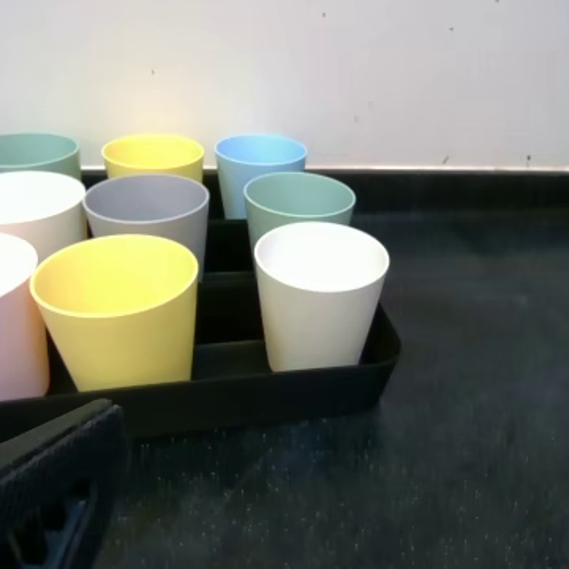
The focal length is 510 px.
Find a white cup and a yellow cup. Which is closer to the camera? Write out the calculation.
White cup: at (320, 260), depth ≈ 32.4 cm
Yellow cup: at (113, 286), depth ≈ 29.0 cm
Compare the depths: 29.0 < 32.4
Answer: yellow cup
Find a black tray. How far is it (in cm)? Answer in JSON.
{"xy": [236, 394], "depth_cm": 27.2}
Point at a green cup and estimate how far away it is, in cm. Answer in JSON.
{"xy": [288, 196], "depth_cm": 39.0}
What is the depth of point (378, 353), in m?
0.319
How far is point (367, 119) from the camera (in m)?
0.501
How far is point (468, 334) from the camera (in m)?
0.393
